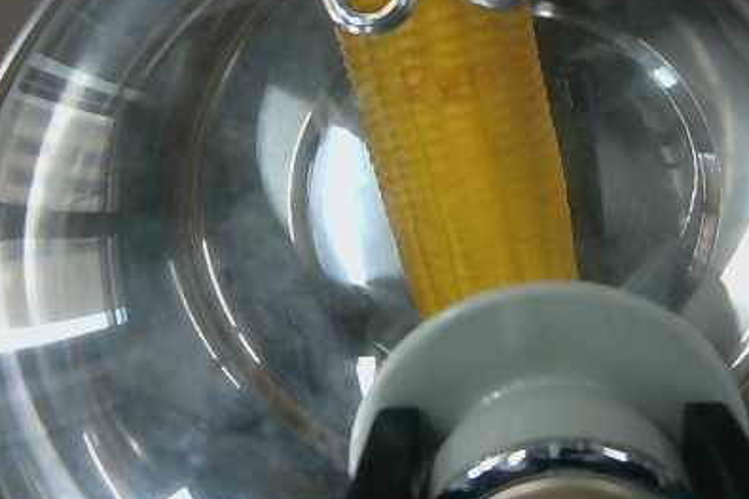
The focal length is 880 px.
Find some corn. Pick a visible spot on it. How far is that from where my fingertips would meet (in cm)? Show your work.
Where the fingertips would meet: at (550, 451), depth ≈ 16.0 cm
Corn: at (448, 88), depth ≈ 21.1 cm
Ahead = object depth − fingertip depth = 21.1 − 16.0 = 5.1 cm
Right of the fingertips ≈ -2.1 cm
Down from the fingertips ≈ -6.8 cm
Distance = √(ahead² + right² + down²) = √(5.1² + (-2.1)² + (-6.8)²) = 8.8 cm
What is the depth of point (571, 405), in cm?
13.8
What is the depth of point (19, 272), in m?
0.185
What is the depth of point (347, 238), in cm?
28.2
